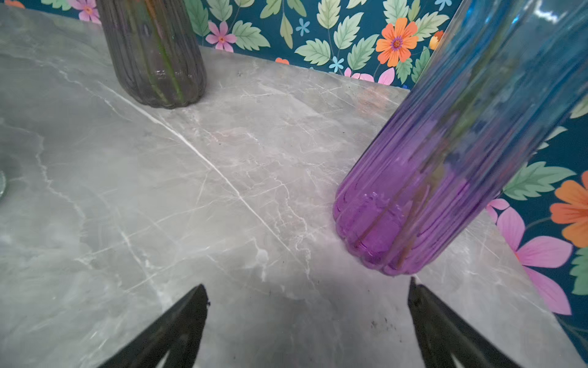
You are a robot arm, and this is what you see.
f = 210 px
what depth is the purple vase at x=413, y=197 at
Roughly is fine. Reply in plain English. Relative to the camera, the purple vase at x=413, y=197 sits at a depth of 14 centimetres.
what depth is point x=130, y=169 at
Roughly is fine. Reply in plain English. Relative to the camera, point x=130, y=169 sits at a depth of 21 centimetres.
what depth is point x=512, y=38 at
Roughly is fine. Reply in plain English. Relative to the camera, point x=512, y=38 sits at a depth of 9 centimetres.
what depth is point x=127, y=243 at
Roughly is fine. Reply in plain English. Relative to the camera, point x=127, y=243 sits at a depth of 17 centimetres.
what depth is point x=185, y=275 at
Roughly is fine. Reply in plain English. Relative to the camera, point x=185, y=275 sits at a depth of 16 centimetres.
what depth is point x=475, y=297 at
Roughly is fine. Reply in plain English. Relative to the camera, point x=475, y=297 sits at a depth of 20 centimetres.
